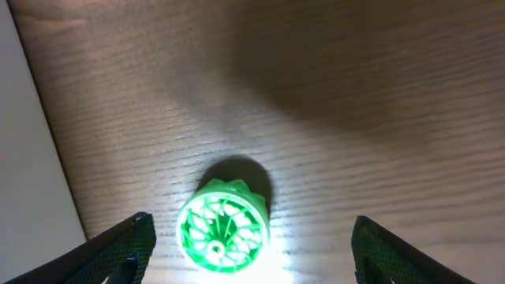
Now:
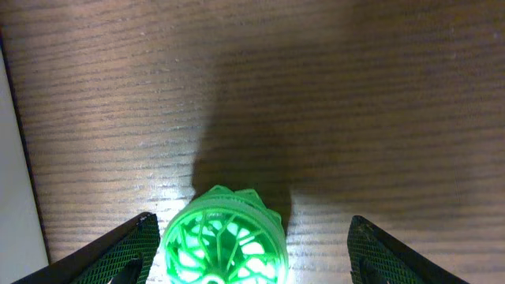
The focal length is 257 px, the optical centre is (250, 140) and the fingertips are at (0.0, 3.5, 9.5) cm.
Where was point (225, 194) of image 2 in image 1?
[219, 185]
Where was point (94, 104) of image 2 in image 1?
[112, 125]
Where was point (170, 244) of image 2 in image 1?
[183, 225]
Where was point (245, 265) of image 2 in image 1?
[238, 234]
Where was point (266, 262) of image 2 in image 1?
[253, 231]
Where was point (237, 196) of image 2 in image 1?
[228, 185]
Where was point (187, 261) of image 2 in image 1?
[196, 235]
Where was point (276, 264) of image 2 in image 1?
[261, 232]
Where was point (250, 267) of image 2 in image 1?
[242, 235]
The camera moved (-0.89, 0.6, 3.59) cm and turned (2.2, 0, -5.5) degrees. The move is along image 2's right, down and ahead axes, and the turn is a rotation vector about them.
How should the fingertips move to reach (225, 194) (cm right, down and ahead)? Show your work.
Same point in image 1: (219, 185)
Lens distortion: small, but the parallax is too slight for a reliable depth
Estimated depth: about 10.6 cm
Right of the camera = (x - centre x) * depth / focal length = (225 - 250) * 10.6 / 257 = -1.0 cm
Down from the camera = (y - centre y) * depth / focal length = (194 - 140) * 10.6 / 257 = 2.2 cm
From the fingertips = (right, down, depth) - fingertips = (-1.0, 2.2, 10.6) - (0.0, 3.5, 9.5) = (-1.0, -1.3, 1.1) cm
Between the fingers? no
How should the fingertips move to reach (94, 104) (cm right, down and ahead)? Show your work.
Same point in image 1: (112, 125)
Lens distortion: small
Without the rotation = (112, 125) rotated by (-2.2, 0, 5.5) degrees = (114, 122)
Shift in x = 114 - 94 = 20 px
Pixels from centre = 114 - 250 = -136 px
Depth = (focal length * move right - pixels from centre * move ahead) / shift = (257 * (-0.89) - (-136) * 3.59) / 20 = (-228.73 - (-488.24)) / 20 = 259.51 / 20 = 13.0 cm
Right of the camera = (x - centre x) * depth / focal length = (94 - 250) * 13.0 / 257 = -7.9 cm
Down from the camera = (y - centre y) * depth / focal length = (104 - 140) * 13.0 / 257 = -1.8 cm
From the fingertips = (right, down, depth) - fingertips = (-7.9, -1.8, 13.0) - (0.0, 3.5, 9.5) = (-7.9, -5.3, 3.5) cm
Between the fingers? no
